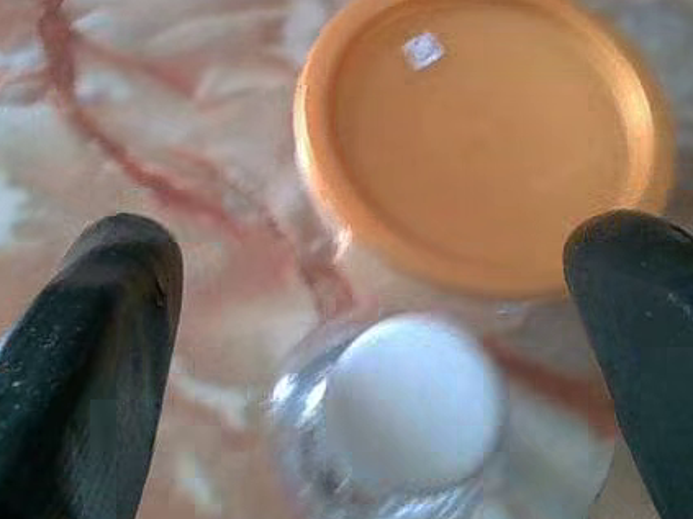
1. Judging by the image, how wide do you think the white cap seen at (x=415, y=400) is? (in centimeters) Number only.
2.8
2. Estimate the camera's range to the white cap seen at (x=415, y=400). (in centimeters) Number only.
10.3
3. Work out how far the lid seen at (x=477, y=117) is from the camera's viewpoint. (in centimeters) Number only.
23.0
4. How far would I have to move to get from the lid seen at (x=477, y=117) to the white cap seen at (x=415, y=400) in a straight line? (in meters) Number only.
0.147
